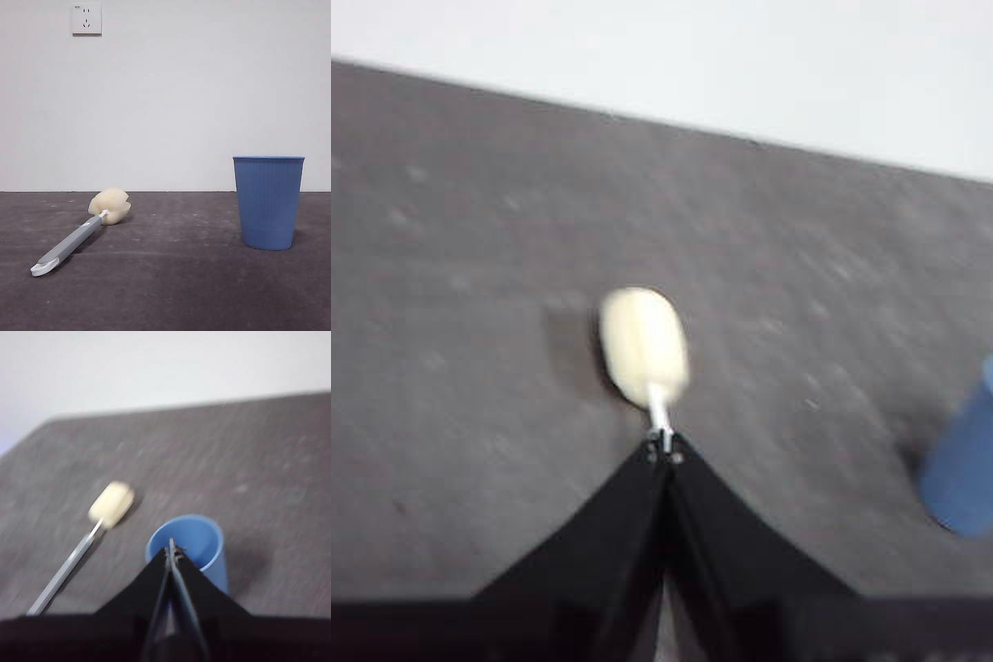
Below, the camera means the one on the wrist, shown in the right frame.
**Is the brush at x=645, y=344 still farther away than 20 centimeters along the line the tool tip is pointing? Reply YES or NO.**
YES

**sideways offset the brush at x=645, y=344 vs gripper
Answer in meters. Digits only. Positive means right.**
-0.012

